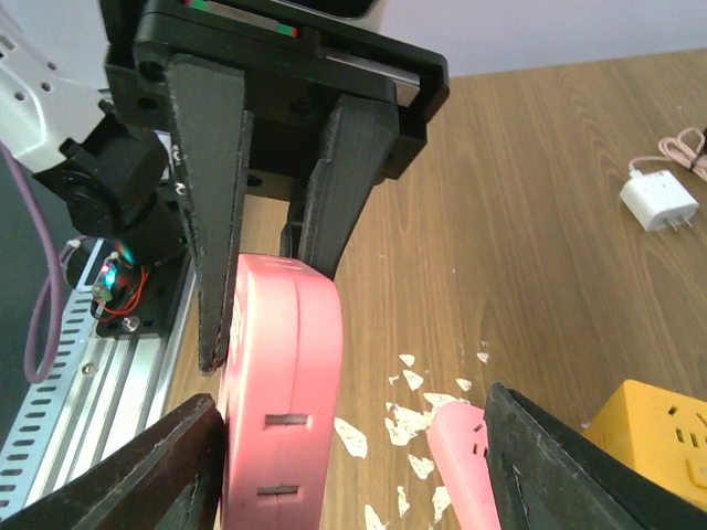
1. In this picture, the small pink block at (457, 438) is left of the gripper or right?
right
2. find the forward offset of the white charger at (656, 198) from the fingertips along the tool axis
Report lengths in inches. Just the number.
11.2
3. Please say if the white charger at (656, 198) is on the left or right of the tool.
right
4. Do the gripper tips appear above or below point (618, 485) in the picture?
above
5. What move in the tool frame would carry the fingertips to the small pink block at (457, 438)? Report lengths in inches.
2.4 to the right, then 5.4 down, then 4.6 forward
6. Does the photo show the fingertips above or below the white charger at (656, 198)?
below
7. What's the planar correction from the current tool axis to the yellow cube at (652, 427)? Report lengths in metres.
0.144 to the right, then 0.091 down
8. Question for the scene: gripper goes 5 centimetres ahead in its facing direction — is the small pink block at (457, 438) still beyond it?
yes
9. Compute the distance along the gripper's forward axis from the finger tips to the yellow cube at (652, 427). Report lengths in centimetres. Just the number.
8.1
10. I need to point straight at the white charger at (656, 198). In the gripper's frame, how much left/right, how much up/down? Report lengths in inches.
10.2 to the right, then 1.5 down
